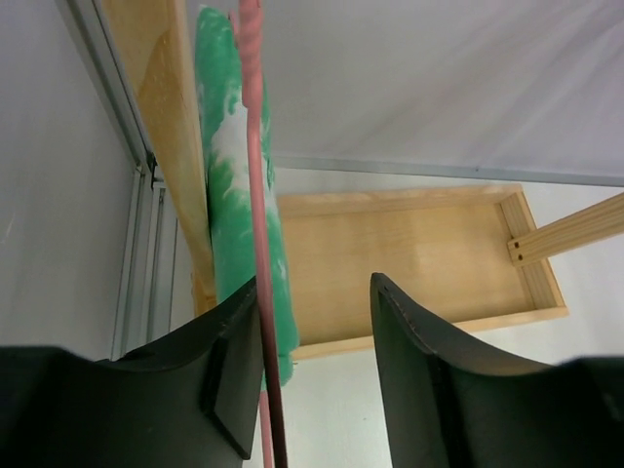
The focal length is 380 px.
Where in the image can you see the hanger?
(255,195)

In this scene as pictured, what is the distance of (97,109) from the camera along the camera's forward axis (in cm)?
46.9

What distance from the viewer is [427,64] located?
0.501 meters

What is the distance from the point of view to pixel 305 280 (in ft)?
1.921

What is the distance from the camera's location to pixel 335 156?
689 millimetres

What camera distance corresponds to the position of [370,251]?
625mm

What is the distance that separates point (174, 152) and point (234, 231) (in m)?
0.076

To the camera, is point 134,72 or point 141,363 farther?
point 134,72

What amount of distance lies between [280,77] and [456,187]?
353 millimetres

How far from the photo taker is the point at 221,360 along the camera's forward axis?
0.266 ft

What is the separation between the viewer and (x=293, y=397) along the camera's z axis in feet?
1.723

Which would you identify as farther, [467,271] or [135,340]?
[467,271]

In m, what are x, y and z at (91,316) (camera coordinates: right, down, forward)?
(-0.274, 0.099, 0.459)

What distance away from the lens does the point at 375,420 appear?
1.752 ft

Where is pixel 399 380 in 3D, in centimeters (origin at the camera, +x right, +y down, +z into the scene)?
(2.1, 3.8, 9.8)

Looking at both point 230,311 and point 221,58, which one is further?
point 221,58

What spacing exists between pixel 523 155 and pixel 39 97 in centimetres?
76.0

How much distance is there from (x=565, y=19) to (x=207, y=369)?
1.868ft
